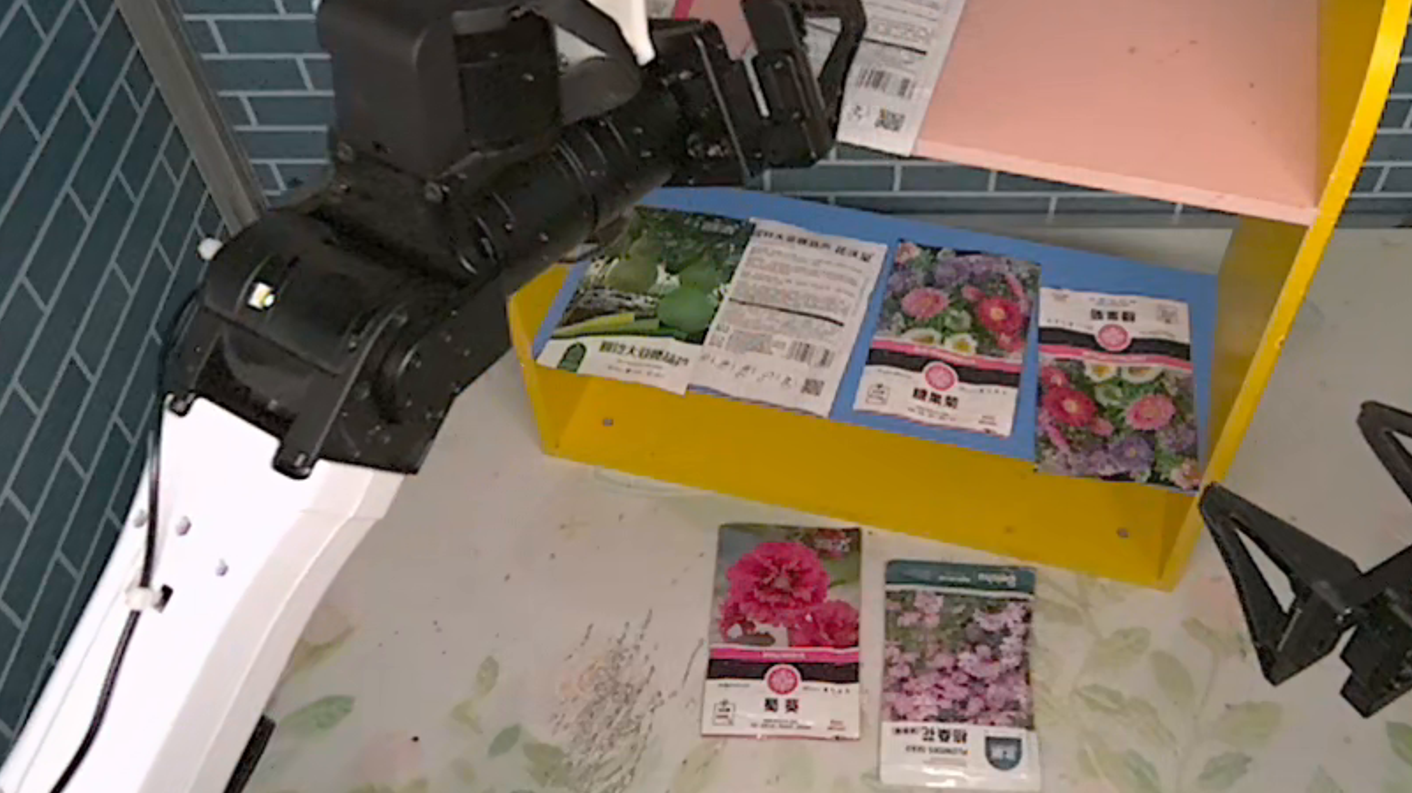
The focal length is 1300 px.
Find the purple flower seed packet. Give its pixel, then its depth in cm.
(958, 638), 95.3 cm
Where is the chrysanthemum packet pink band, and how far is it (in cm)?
(951, 332), 96.3 cm
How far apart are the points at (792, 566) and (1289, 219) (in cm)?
47.3
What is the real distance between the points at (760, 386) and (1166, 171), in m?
0.349
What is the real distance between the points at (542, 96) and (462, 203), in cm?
4.4
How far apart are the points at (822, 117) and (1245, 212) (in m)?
0.295
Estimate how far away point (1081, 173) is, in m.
0.703
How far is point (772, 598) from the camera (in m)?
0.980
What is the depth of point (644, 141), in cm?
49.2
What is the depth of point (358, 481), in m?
0.409
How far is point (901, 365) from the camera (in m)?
0.942
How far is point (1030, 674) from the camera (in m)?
0.942
